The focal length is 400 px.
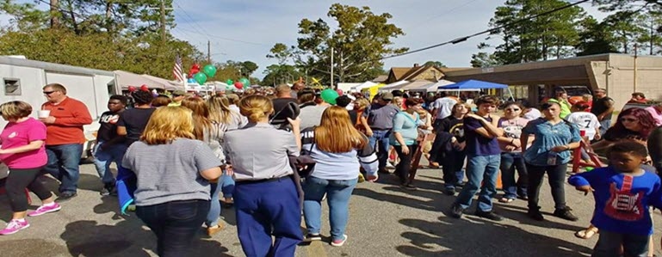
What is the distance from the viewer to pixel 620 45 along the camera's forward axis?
48281 mm

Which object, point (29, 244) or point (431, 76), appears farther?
point (431, 76)

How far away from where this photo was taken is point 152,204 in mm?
2549

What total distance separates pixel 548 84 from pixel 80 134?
33.9 meters

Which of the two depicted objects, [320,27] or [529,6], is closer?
[320,27]

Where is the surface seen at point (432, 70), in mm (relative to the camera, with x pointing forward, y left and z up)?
(54812, -13919, 8021)

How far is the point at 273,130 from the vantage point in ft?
9.21

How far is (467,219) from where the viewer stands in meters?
4.62

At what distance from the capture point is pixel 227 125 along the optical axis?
14.6 ft

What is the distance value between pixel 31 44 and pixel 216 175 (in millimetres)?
14951

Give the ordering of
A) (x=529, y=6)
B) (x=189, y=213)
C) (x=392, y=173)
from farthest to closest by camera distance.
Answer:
(x=529, y=6), (x=392, y=173), (x=189, y=213)

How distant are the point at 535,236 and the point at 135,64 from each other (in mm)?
21046

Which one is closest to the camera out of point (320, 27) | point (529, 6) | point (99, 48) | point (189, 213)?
point (189, 213)

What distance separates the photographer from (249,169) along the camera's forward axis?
2742 millimetres

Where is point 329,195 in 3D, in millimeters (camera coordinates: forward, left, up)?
(3705, 16, -622)

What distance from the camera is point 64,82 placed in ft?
27.8

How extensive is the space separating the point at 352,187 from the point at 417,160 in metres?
2.81

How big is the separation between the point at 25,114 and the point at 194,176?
2.87 m

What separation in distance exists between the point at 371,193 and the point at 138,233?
3060 mm

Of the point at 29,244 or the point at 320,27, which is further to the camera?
the point at 320,27

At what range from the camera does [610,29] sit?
46.9 m

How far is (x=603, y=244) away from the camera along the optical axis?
2.99 metres

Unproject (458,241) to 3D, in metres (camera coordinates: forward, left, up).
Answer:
(3.98, -1.27, -1.13)
